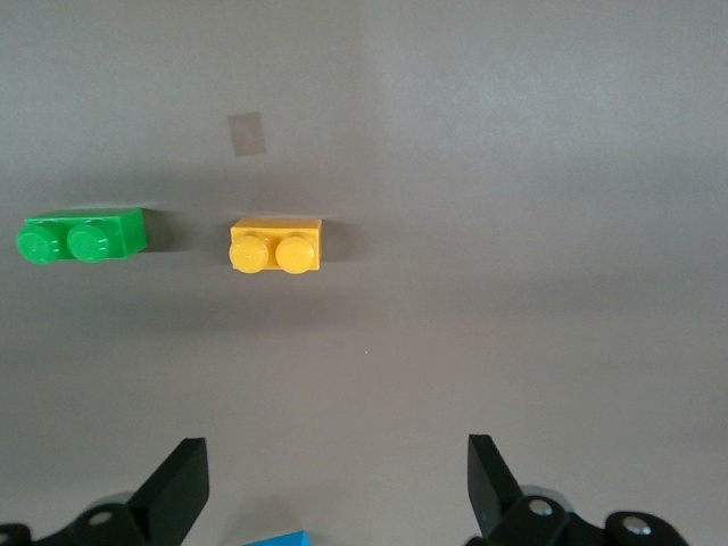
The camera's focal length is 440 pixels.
closer to camera (the point at column 609, row 168 vs the green two-stud brick @ column 80, row 237):
the green two-stud brick @ column 80, row 237
the green two-stud brick @ column 80, row 237 → the point at column 609, row 168 length:
391 mm
the point at column 65, row 464 z-depth:
399 mm
distant one of the point at column 669, row 237, the point at column 362, row 506:
the point at column 362, row 506
Euclidean distance the point at column 362, row 506 to the point at column 65, row 464:
279 mm
